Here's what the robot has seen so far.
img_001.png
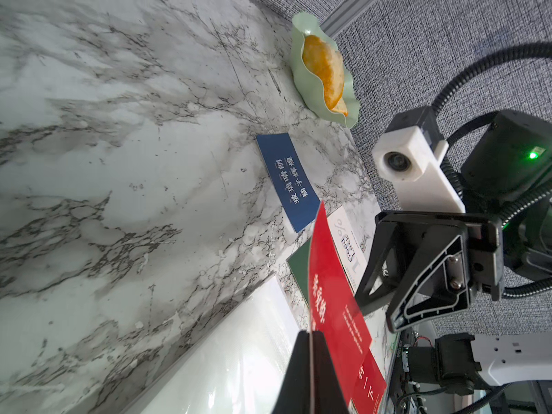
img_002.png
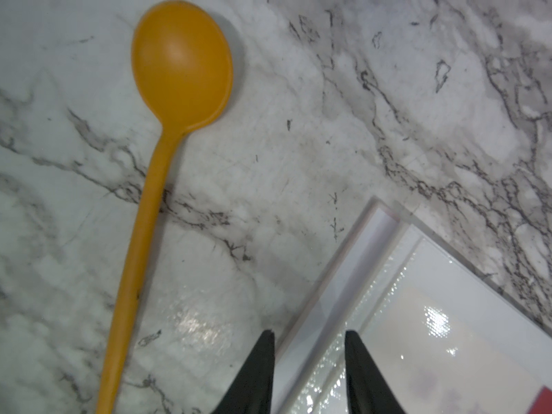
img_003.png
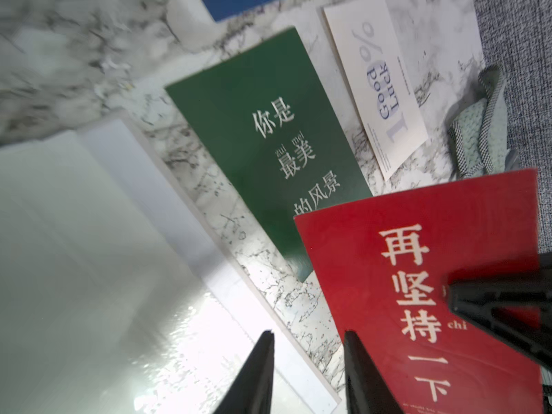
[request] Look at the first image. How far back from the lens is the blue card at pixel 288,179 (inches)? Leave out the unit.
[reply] 14.0
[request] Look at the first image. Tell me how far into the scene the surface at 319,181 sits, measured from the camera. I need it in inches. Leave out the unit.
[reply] 16.7
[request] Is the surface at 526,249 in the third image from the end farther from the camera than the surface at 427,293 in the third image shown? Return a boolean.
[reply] true
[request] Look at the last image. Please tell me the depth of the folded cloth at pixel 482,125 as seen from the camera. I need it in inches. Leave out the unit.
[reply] 10.8
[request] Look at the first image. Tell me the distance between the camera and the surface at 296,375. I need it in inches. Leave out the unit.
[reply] 2.5
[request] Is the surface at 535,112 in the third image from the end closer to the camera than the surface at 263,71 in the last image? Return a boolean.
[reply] false
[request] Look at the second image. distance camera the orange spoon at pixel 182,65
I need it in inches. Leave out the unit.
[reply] 3.9
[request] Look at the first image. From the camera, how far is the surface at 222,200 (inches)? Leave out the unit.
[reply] 10.3
